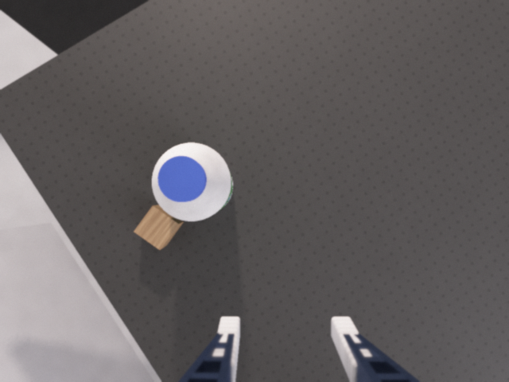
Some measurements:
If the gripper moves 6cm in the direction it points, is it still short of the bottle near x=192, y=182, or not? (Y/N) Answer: Y
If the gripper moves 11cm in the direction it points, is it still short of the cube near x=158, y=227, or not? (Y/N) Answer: Y
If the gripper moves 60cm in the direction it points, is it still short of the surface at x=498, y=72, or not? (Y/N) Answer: N
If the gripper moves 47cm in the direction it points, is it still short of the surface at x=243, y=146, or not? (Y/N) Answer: N
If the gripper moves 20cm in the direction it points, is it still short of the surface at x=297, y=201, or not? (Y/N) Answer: Y
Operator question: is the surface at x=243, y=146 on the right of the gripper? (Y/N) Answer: N
